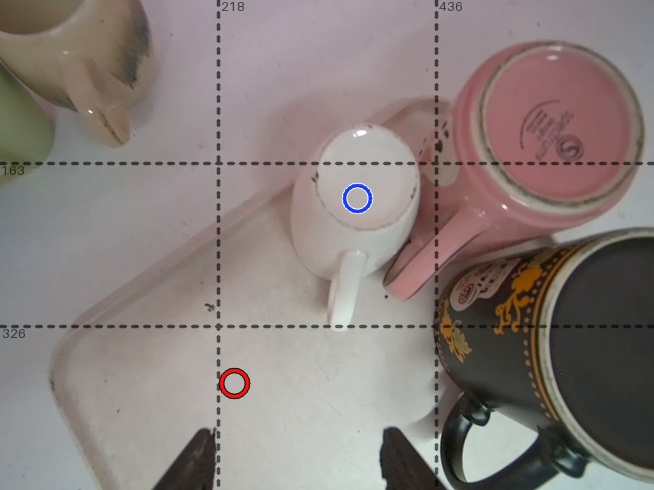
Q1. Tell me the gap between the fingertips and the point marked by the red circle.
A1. 16.0 centimetres

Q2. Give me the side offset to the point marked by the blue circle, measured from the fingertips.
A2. 3.1 centimetres right

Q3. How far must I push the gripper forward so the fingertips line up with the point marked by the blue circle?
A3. 9.1 centimetres

